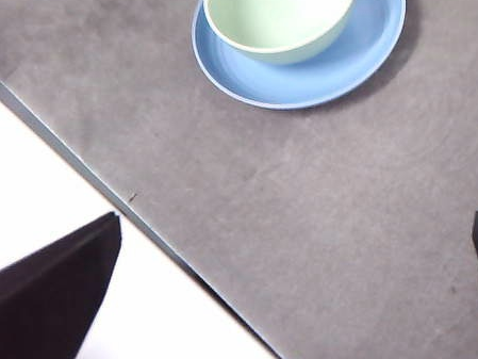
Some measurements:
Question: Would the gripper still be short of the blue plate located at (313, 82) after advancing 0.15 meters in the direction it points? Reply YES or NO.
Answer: YES.

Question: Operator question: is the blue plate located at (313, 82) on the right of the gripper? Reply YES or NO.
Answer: YES.

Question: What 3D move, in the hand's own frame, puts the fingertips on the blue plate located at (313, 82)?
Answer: Right 0.014 meters, down 0.057 meters and forward 0.297 meters.

